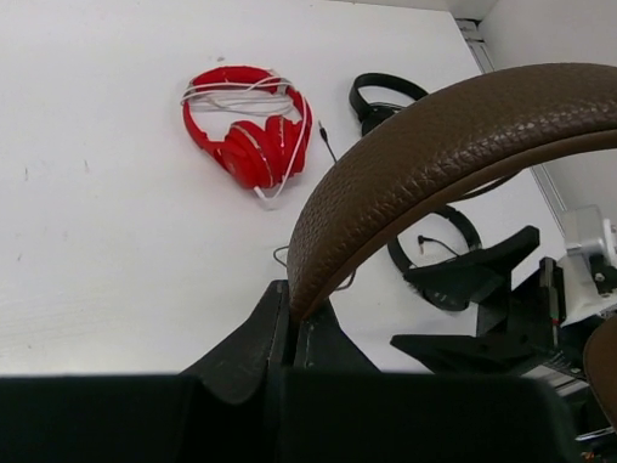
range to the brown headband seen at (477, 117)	9 cm.
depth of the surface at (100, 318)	51 cm.
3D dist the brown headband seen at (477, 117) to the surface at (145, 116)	61 cm.
